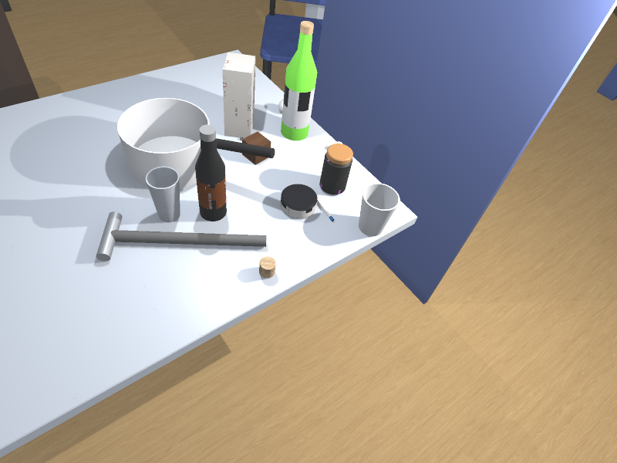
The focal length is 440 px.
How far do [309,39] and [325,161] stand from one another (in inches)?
10.92

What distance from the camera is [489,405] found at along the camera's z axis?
1573 mm

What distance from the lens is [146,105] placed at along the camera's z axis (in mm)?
1056

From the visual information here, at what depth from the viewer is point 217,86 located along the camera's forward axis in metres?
1.318

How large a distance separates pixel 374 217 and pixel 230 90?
1.533ft

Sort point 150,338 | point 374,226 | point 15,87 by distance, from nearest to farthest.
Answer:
1. point 150,338
2. point 374,226
3. point 15,87

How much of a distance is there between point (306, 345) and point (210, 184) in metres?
0.916

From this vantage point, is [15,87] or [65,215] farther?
[15,87]

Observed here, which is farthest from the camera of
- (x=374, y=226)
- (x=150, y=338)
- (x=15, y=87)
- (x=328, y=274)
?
(x=15, y=87)

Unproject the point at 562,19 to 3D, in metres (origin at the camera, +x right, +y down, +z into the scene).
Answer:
(0.559, -0.465, 0.975)

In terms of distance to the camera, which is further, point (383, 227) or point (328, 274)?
point (328, 274)

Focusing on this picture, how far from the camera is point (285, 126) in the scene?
1.177 meters

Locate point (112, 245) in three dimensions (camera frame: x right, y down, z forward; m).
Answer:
(-0.397, 0.027, 0.897)

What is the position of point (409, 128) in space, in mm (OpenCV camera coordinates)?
(336, -343, 1479)

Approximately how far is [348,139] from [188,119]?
813 mm

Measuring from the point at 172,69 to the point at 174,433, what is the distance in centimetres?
112.5

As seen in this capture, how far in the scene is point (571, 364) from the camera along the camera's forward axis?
171.5 centimetres

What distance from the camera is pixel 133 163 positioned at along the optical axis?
0.992m

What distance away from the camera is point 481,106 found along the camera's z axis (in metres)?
1.224

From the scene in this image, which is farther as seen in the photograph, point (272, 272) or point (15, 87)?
point (15, 87)

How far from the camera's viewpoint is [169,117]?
3.625 feet

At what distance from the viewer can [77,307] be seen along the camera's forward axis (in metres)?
0.823

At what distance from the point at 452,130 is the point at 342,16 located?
1.860ft
